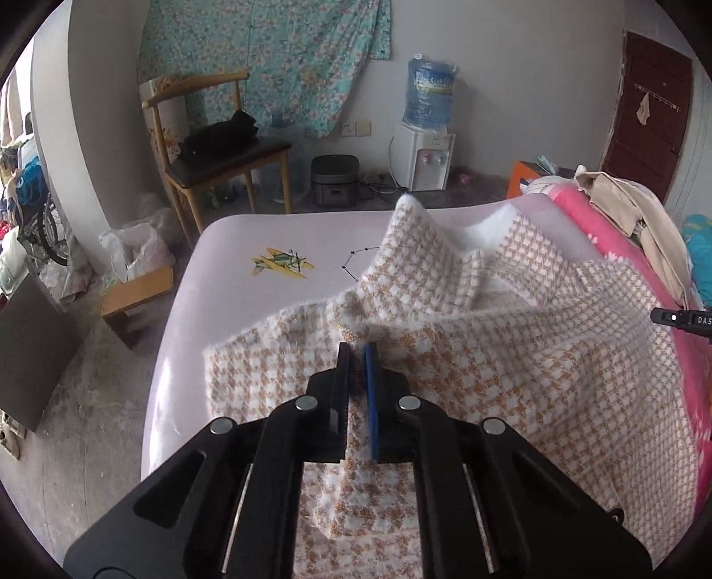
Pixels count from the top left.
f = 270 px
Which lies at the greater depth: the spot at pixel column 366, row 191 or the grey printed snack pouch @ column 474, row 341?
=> grey printed snack pouch not found
Locate the wooden chair with one point.
=> column 263, row 148
How much distance separates the camera from the checked coat @ column 511, row 379? A rough figure will do. Write numbers in words.
=> one hundred fifty-seven millimetres
Locate any sheet with one point.
=> column 232, row 276
Find a floral cloth and give the pixel.
=> column 266, row 58
